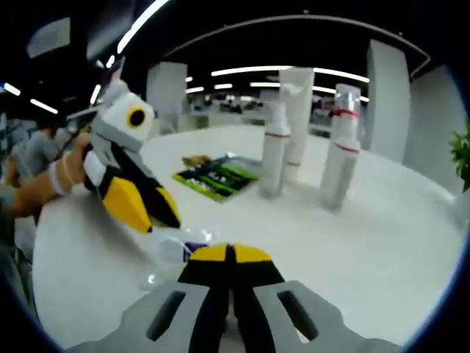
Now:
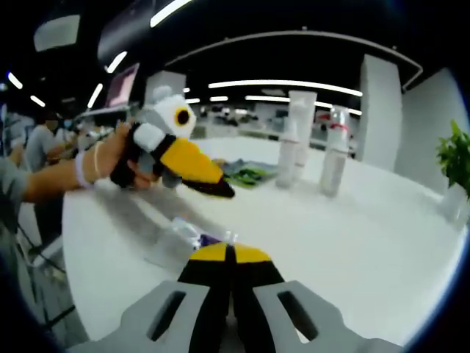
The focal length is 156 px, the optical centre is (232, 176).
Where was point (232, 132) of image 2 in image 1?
[235, 119]
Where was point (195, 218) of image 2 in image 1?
[137, 246]
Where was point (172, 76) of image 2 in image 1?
[172, 66]
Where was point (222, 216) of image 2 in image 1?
[167, 246]
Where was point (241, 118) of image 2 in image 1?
[246, 105]
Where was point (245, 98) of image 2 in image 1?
[250, 84]
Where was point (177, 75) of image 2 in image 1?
[178, 65]
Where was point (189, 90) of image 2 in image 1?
[191, 79]
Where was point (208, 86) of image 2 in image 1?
[211, 74]
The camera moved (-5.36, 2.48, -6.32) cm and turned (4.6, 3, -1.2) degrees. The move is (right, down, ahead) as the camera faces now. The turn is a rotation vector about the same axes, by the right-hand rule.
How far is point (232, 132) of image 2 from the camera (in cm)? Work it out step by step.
Same point in image 1: (235, 119)
Lens distortion: small
With the camera's turn undone = (235, 119) rotated by (-4.6, -3, 1.2) degrees = (228, 133)
Shift in x = 228 - 232 = -4 px, too small to triangulate
Estimated depth ~ 288.6 cm
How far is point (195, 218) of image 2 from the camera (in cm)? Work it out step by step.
Same point in image 1: (137, 246)
Lens distortion: too large to triangulate
Estimated depth ~ 16.7 cm
